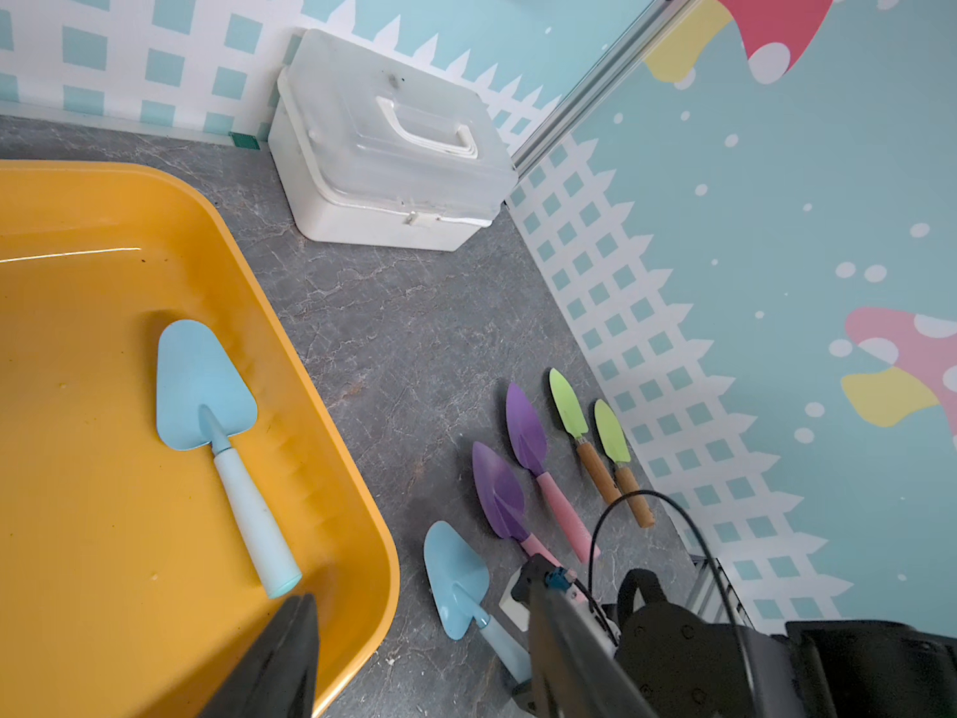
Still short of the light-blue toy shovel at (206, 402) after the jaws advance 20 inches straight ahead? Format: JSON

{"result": false}

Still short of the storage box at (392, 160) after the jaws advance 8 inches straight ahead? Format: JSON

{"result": true}

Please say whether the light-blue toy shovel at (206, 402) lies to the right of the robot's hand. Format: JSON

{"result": false}

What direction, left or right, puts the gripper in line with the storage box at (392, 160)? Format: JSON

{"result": "left"}

